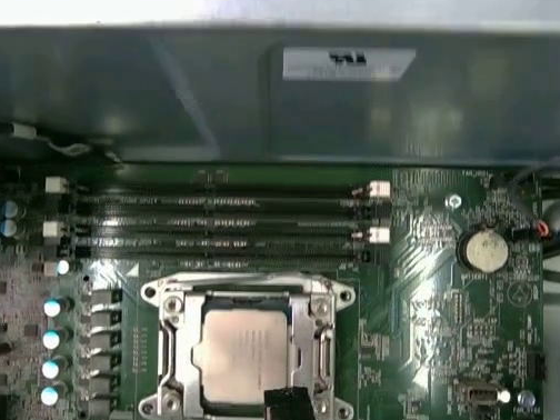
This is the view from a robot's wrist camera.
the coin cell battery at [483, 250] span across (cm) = 2.3
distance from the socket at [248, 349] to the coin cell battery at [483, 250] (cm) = 12.0
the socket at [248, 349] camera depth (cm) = 20.4
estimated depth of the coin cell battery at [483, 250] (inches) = 8.1
